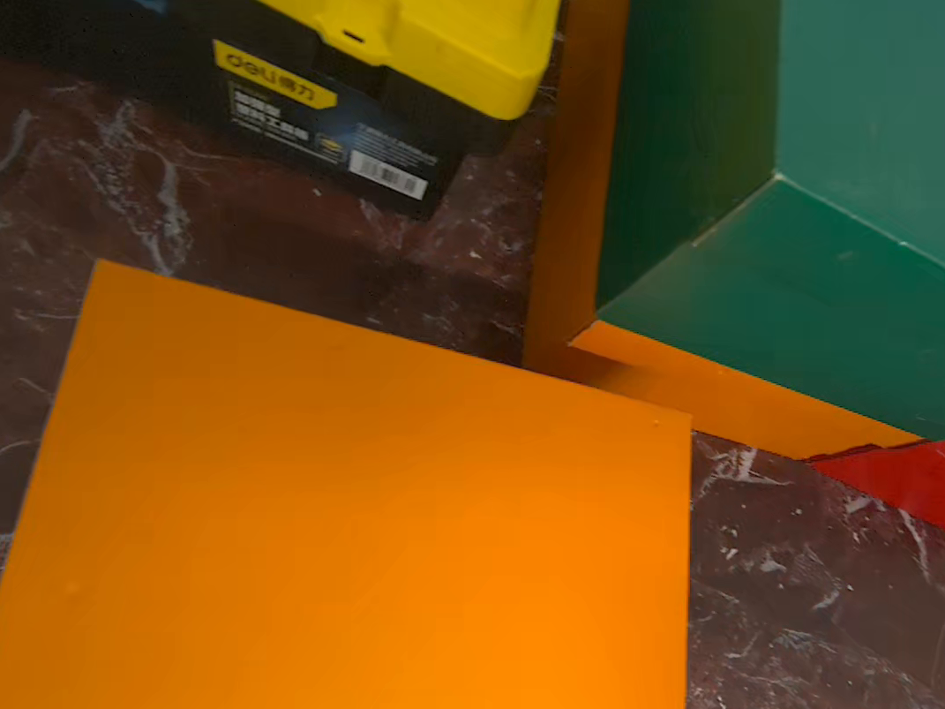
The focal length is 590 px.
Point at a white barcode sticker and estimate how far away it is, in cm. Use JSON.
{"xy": [363, 164], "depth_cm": 33.0}
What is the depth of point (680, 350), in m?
0.304
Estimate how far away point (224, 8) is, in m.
0.234
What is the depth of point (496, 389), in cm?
25.3
